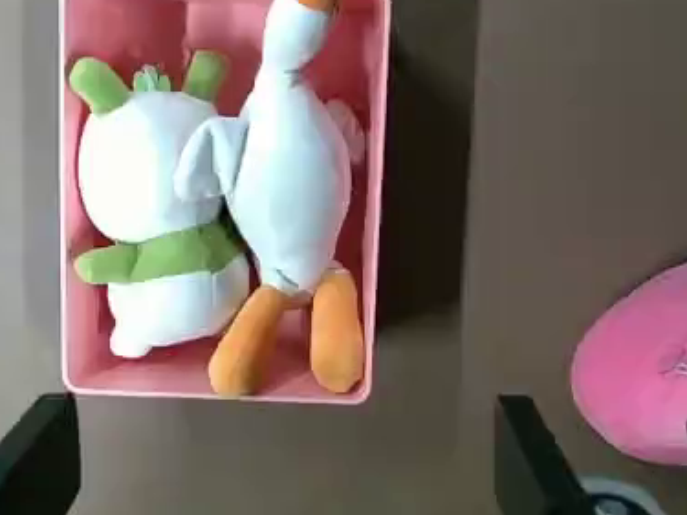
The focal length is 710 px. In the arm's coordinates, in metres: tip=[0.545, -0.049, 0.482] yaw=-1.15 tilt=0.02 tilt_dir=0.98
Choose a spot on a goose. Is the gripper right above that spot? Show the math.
Goose: pixel (290, 169)
Spot straight below the gripper: (326, 172)
Offset right in the image ≈ -0.027 m
Offset up in the image ≈ 0.004 m
Image right, in the arm's axes = (cos(yaw), sin(yaw)) = (cos(-1.15), sin(-1.15)) = (0.408, -0.913)
Image up, in the arm's axes = (-sin(yaw), cos(yaw)) = (0.913, 0.408)
Move = offset right * image right + offset up * image up = -0.027 * (0.408, -0.913) + 0.004 * (0.913, 0.408) = (-0.007, 0.026) m
Goal = tip + move = (0.545, -0.049) + (-0.007, 0.026) = (0.538, -0.023) m
Length of the move = sqrt((-0.007)^2 + 0.026^2) = 0.027 m
Lined up (within 0.02 m)? 0.027 >= 0.02, so no
